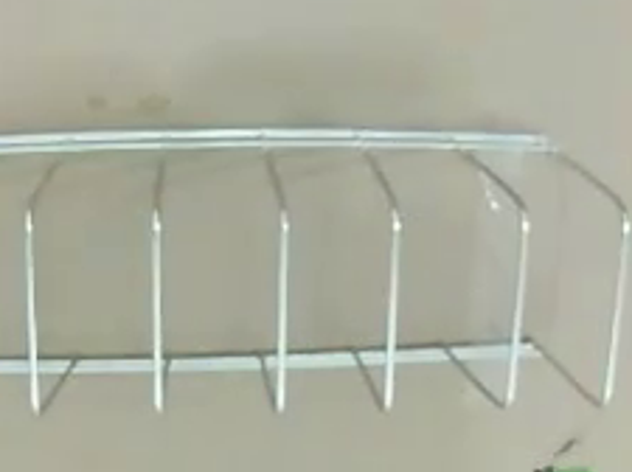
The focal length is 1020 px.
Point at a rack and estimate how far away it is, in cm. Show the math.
Position in the image: (234, 164)
Edge pixels: (160, 130), (162, 411)
Apparent size = √((162 - 160)² + (411 - 130)²) = 281 px
Real size ≈ 11.3 cm
Distance = focal length × real size / apparent size = 1020 × 11.3 / 281 = 41.0 cm
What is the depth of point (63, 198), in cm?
39.1
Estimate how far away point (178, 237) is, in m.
0.398
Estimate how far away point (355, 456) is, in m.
0.424
